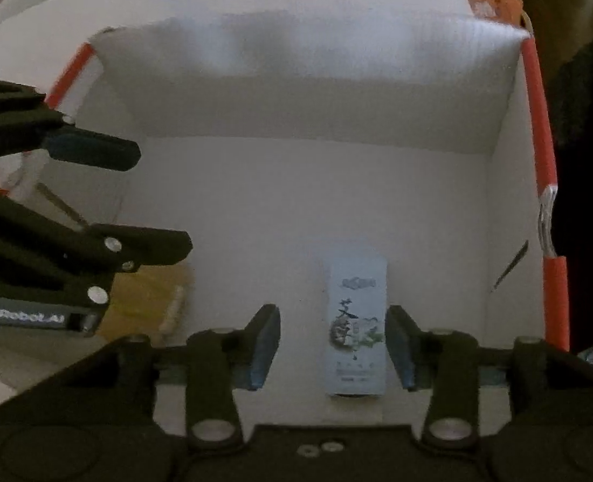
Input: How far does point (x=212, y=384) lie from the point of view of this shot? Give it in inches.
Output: 2.9 inches
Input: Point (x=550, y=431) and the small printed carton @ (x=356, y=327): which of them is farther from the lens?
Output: The small printed carton @ (x=356, y=327)
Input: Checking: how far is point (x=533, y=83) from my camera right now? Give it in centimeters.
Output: 14.6 centimeters
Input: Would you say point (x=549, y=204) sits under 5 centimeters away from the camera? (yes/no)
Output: No
